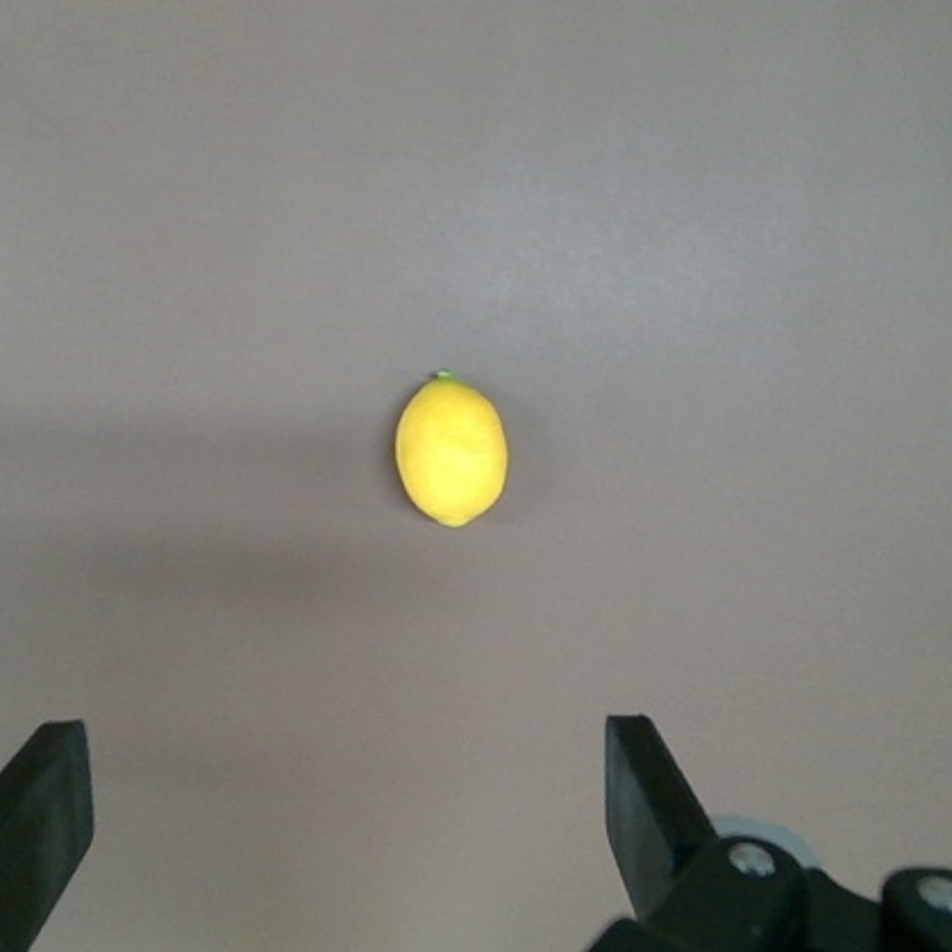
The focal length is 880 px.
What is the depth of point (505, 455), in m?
0.52
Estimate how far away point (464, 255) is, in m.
0.54
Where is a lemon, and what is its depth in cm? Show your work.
Location: (451, 428)
Opposite edges: (407, 407), (497, 497)
Apparent span = sqrt((497 - 407)**2 + (497 - 407)**2) = 127 px
Real span ~ 7.4 cm
Depth = focal length * real span / apparent span = 880 * 7.4 / 127 = 51.3 cm
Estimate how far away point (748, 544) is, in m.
0.55
